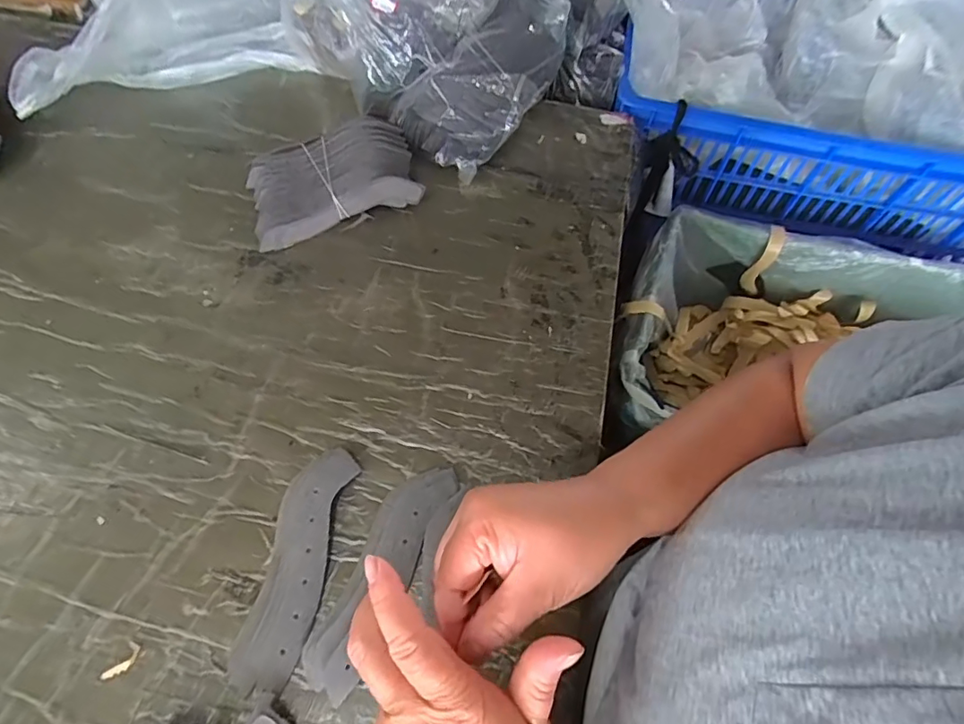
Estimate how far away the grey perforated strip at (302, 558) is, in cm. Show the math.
Edges: (335, 448), (254, 690)
Actual size ≈ 19.3 cm
Size in the image = √((335 − 254)² + (690 − 448)²) = 255 px
Focal length ≈ 510 px
Depth = focal length × actual size / size in the image = 510 × 19.3 / 255 = 38.6 cm
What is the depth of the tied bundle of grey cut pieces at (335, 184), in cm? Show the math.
Edges: (255, 205), (411, 153)
Actual size ≈ 18.5 cm
Size in the image = √((411 − 255)² + (205 − 153)²) = 164 px
Depth = focal length × actual size / size in the image = 510 × 18.5 / 164 = 57.5 cm
